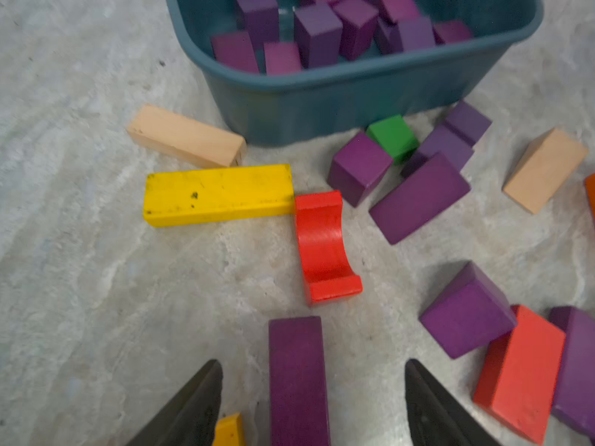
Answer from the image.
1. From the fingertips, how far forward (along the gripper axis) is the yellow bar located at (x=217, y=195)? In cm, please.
8.3 centimetres
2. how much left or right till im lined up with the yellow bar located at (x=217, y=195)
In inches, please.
left 2.3 inches
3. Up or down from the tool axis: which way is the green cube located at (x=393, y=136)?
up
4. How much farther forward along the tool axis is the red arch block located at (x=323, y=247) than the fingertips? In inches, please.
2.6 inches
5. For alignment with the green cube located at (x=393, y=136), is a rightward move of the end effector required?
yes
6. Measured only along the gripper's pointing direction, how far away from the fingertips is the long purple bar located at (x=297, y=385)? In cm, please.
1.4 centimetres
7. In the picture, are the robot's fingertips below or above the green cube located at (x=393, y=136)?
below
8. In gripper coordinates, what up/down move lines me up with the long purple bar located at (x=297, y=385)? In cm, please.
down 3.3 centimetres
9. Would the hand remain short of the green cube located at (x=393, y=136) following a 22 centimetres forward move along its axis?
no
